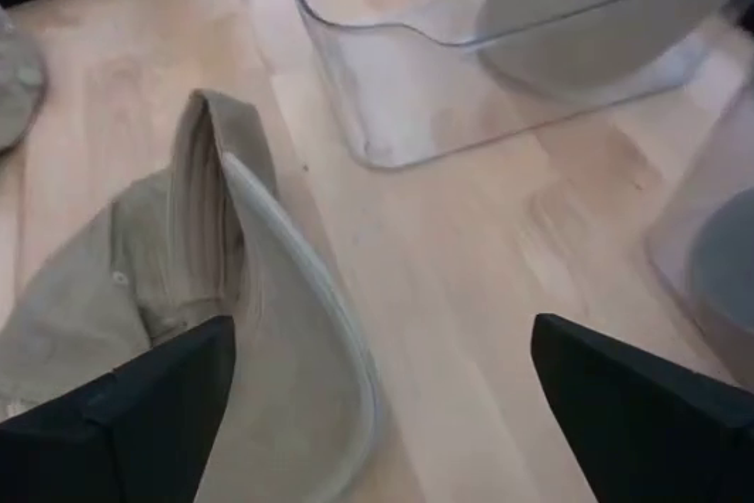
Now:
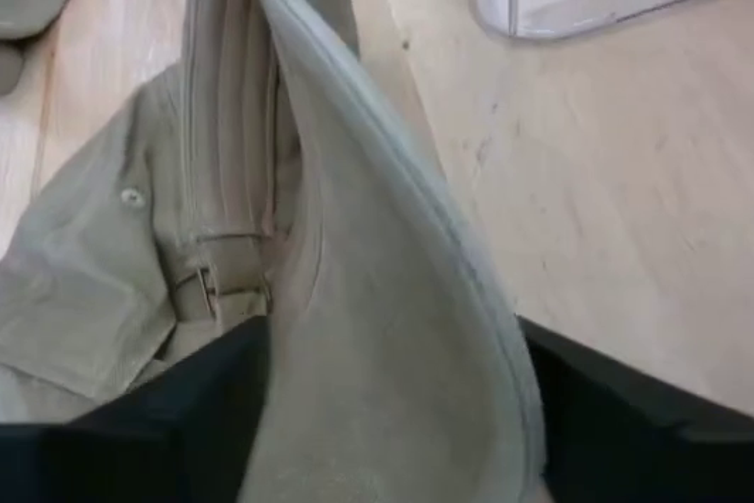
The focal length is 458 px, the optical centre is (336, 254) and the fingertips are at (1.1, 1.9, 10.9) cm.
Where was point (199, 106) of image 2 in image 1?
[177, 223]
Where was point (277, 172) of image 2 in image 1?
[226, 258]
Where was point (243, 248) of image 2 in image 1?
[208, 308]
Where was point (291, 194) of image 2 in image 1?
[237, 273]
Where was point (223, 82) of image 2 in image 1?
[194, 205]
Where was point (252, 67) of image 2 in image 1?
[209, 194]
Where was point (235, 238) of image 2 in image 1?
[203, 302]
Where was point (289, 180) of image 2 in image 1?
[235, 264]
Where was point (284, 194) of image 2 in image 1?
[231, 272]
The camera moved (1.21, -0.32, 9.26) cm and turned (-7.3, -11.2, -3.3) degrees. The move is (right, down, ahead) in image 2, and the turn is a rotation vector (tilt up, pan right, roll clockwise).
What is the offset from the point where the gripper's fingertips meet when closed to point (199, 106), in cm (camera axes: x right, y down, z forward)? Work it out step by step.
Match in image 1: (177, 223)
Lens distortion: small
Without the rotation = (177, 223) rotated by (7.3, 11.2, 3.3) degrees = (274, 160)
Parallax in x = 274 - 199 = 75 px
Pixels from centre = 274 - 336 = -62 px
Depth = (focal length * move right - pixels from centre * move ahead) / parallax = (458 * 1.21 - (-62) * 9.26) / 75 = (554.18 - (-574.12)) / 75 = 1128.3 / 75 = 15.0 cm
Right of the camera = (x - centre x) * depth / focal length = (199 - 336) * 15.0 / 458 = -4.5 cm
Down from the camera = (y - centre y) * depth / focal length = (106 - 254) * 15.0 / 458 = -4.8 cm
From the fingertips = (right, down, depth) - fingertips = (-4.5, -4.8, 15.0) - (1.1, 1.9, 10.9) = (-5.6, -6.7, 4.1) cm
Between the fingers? no
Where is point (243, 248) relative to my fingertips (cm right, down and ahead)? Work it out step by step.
Match in image 1: (208, 308)
Lens distortion: small
Without the rotation = (208, 308) rotated by (7.3, 11.2, 3.3) degrees = (300, 244)
Parallax in x = 300 - 243 = 57 px
Pixels from centre = 300 - 336 = -36 px
Depth = (focal length * move right - pixels from centre * move ahead) / parallax = (458 * 1.21 - (-36) * 9.26) / 57 = (554.18 - (-333.36)) / 57 = 887.54 / 57 = 15.6 cm
Right of the camera = (x - centre x) * depth / focal length = (243 - 336) * 15.6 / 458 = -3.2 cm
Down from the camera = (y - centre y) * depth / focal length = (248 - 254) * 15.6 / 458 = -0.2 cm
From the fingertips = (right, down, depth) - fingertips = (-3.2, -0.2, 15.6) - (1.1, 1.9, 10.9) = (-4.3, -2.1, 4.7) cm
Between the fingers? no
